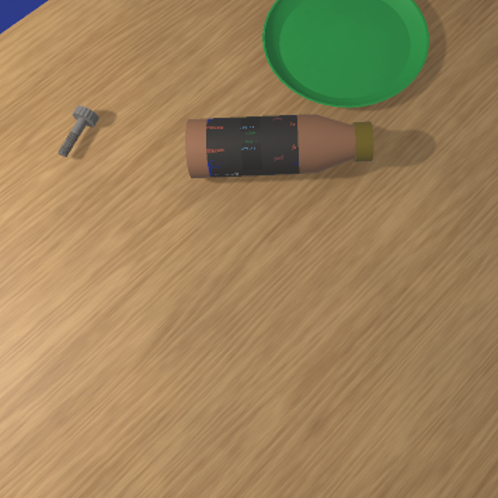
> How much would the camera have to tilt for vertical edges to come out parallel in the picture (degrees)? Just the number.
72
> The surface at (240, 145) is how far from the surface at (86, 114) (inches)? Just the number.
5.3
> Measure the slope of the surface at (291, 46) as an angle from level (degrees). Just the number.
0
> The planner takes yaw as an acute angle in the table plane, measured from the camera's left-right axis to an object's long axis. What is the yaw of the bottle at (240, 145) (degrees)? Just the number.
1
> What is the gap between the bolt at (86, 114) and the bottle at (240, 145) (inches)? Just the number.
3.1
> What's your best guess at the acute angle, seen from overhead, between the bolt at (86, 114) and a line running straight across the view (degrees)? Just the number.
67
